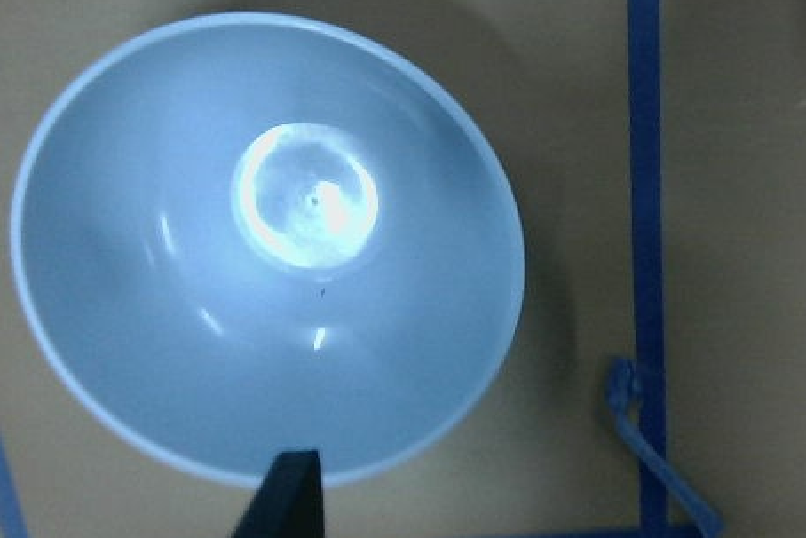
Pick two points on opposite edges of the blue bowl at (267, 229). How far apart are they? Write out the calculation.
Physical span ≈ 13.8 cm
Opposite edges: (11, 249), (522, 249)
Span in the image = 522 − 11 = 511 px
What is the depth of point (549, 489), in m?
0.30
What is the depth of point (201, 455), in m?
0.24
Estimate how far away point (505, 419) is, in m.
0.30
